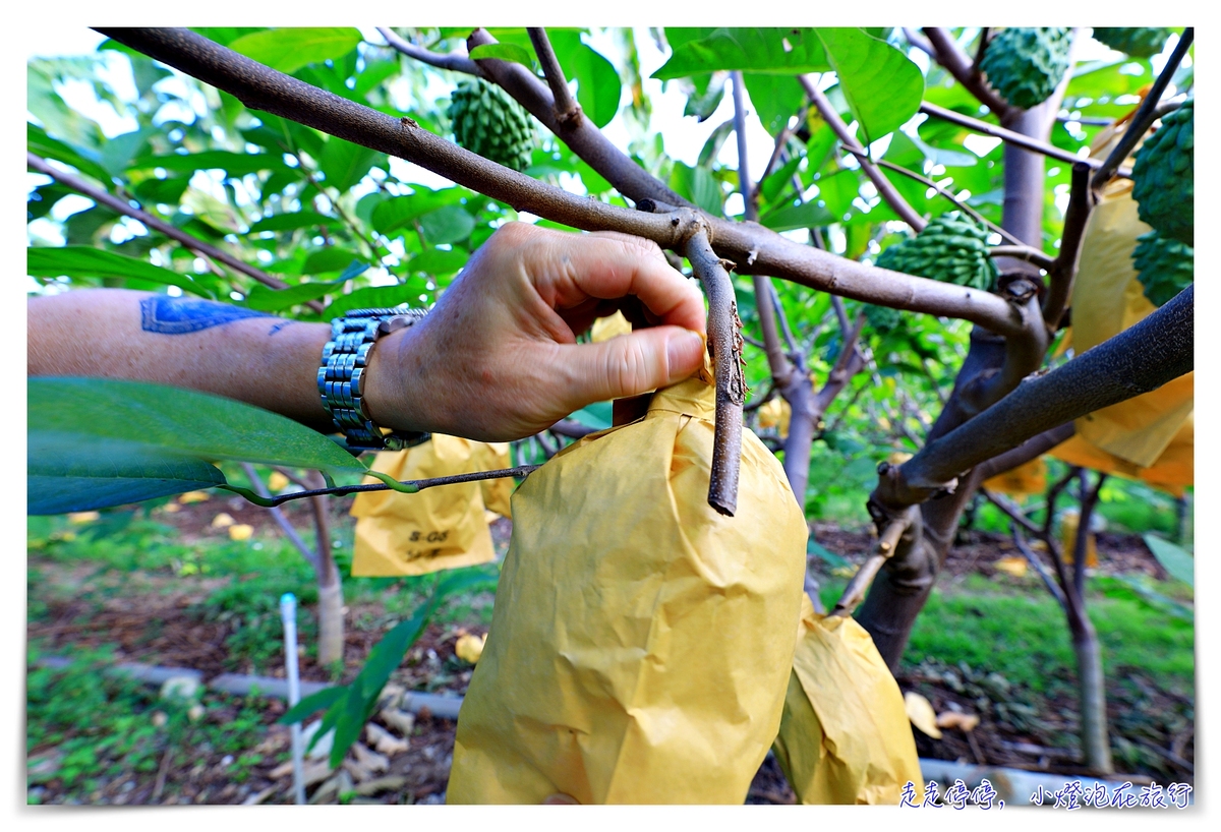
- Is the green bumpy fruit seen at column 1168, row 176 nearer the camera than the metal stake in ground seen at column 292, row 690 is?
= yes
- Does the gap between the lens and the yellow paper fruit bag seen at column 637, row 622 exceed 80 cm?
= no
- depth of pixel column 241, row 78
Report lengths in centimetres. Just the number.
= 37.6
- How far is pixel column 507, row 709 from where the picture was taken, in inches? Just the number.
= 18.0
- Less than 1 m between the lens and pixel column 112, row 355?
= yes
